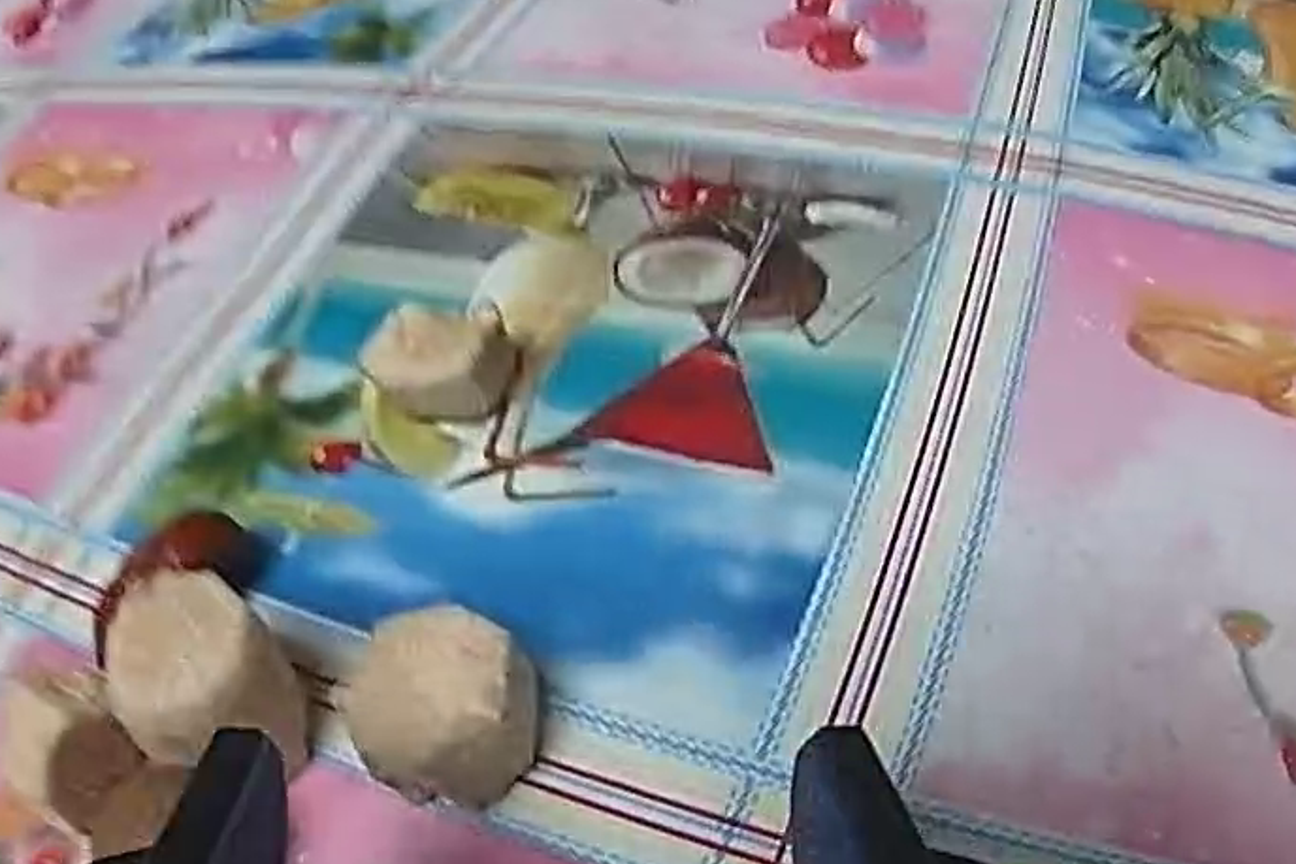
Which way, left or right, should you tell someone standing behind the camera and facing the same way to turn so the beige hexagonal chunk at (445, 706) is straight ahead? left
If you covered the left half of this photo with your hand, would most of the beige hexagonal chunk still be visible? no
